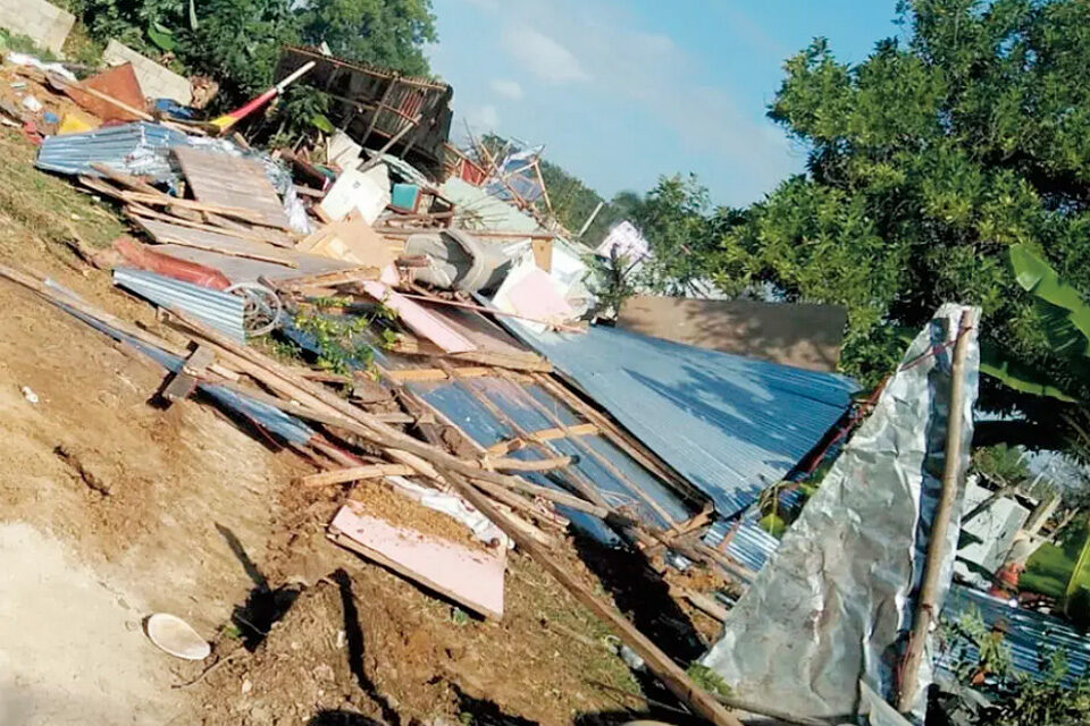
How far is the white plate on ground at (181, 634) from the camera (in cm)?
503.5
